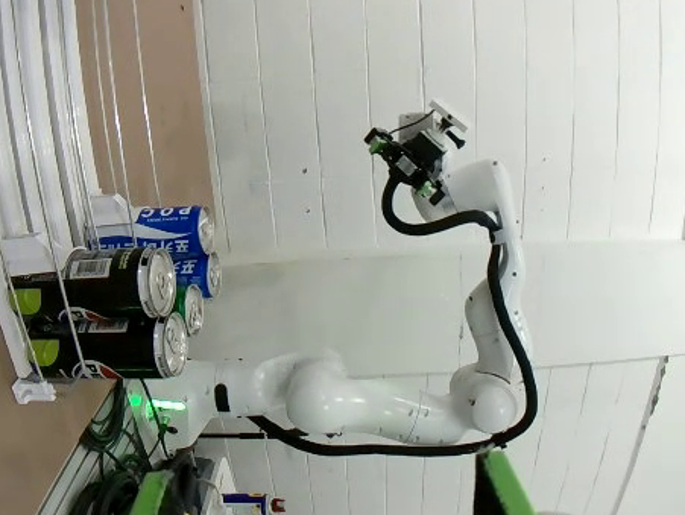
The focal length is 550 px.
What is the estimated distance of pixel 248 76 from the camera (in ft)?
6.162

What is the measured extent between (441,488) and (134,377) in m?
2.449

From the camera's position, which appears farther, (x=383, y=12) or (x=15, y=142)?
(x=383, y=12)

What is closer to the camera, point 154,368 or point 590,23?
point 154,368

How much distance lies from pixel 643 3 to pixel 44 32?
2.104 metres

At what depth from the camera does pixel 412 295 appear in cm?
212.7

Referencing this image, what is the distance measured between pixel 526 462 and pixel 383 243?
136.9 centimetres

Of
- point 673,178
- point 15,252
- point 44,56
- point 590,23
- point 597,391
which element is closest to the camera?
point 15,252

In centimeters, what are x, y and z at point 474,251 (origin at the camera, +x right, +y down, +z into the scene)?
(50.7, -2.7, 207.4)

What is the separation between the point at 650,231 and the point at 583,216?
13.48 inches

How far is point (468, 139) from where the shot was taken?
1945 millimetres

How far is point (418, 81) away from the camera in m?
1.882

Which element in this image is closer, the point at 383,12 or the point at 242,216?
the point at 383,12

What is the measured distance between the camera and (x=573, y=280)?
2.100m

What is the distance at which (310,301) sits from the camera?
7.032 feet

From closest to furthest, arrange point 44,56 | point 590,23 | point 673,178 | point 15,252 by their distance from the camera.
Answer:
point 15,252 < point 44,56 < point 590,23 < point 673,178

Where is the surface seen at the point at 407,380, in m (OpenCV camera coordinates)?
(0.275, 0.514, 2.256)

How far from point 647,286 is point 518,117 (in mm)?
929

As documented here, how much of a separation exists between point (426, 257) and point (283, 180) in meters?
0.611

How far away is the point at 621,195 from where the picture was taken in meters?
2.009

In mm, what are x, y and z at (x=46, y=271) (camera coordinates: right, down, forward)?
(-236, 7, 395)

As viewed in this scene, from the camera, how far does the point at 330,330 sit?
2187mm

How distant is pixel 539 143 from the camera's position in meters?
1.949
